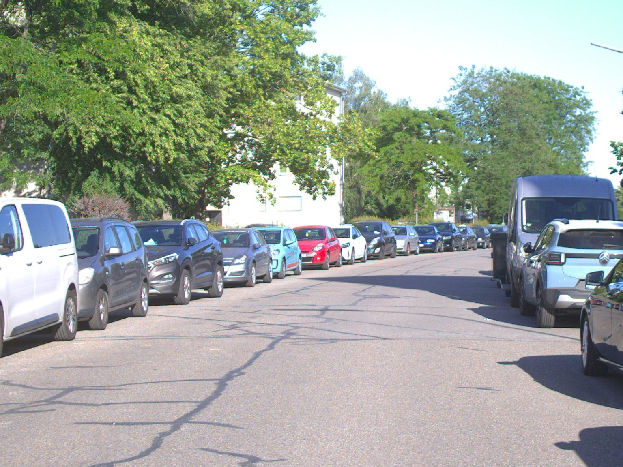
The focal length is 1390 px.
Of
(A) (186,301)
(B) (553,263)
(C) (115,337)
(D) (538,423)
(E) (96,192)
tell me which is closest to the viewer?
(D) (538,423)

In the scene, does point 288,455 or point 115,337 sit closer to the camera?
point 288,455

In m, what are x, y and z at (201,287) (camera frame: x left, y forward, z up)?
(2.12, 26.80, -1.03)

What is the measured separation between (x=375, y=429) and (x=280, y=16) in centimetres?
5782

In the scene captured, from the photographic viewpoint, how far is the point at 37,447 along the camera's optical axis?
30.7 ft

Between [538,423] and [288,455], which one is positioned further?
[538,423]

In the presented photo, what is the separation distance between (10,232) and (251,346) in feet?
10.4

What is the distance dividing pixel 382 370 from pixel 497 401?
242cm

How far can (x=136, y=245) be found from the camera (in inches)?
885

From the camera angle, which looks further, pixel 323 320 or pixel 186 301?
pixel 186 301

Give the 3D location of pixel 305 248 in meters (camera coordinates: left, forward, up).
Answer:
(0.17, 40.70, -0.44)

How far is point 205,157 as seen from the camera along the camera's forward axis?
197ft

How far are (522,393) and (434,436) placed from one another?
274 centimetres

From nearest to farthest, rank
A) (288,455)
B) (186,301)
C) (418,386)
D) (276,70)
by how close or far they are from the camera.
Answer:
(288,455) → (418,386) → (186,301) → (276,70)

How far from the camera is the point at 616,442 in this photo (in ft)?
31.8

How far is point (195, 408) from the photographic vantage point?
11.2 m

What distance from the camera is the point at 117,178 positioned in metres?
54.4

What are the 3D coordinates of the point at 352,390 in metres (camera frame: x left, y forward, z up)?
(-0.36, 12.32, -1.39)

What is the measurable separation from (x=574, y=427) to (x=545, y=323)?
34.8ft

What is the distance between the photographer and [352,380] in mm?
13178

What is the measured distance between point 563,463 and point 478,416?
6.68ft

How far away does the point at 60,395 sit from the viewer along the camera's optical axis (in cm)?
1222

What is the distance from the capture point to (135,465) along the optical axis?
8621mm
